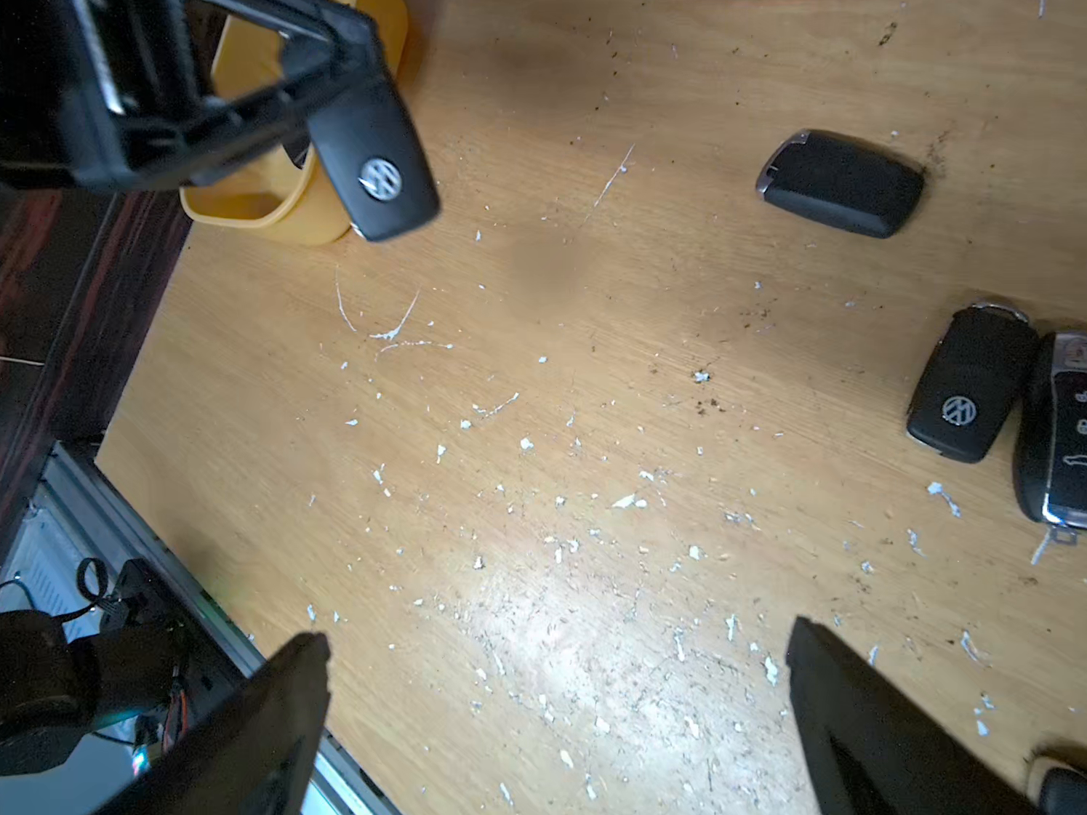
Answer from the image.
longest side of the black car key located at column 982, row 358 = 7 cm
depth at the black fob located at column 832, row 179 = 25 cm
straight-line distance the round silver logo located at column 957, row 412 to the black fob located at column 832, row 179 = 12 cm
